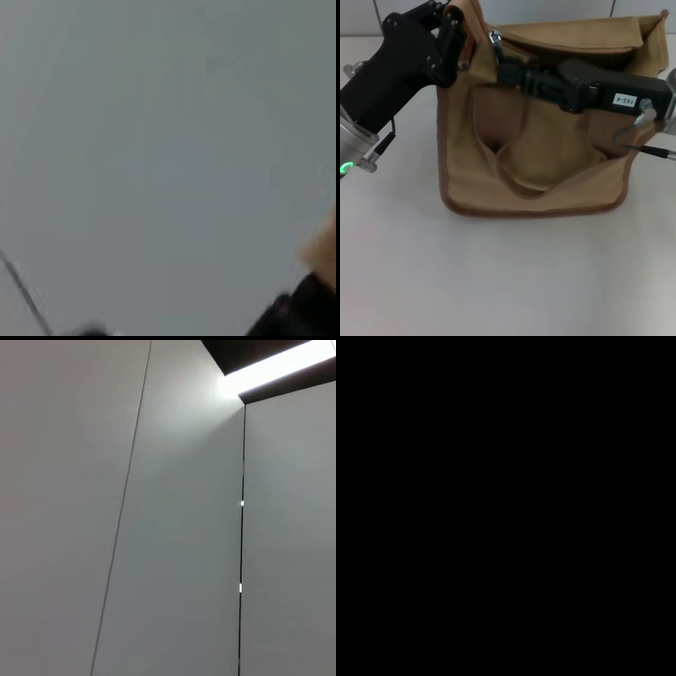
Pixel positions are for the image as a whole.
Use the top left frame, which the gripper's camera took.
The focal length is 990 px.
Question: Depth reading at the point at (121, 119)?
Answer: Looks like 31.1 in.

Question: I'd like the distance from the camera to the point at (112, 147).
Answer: The depth is 31.1 in.

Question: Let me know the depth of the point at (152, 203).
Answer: Around 31.1 in.

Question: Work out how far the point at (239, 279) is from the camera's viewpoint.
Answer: 31.4 in or so.

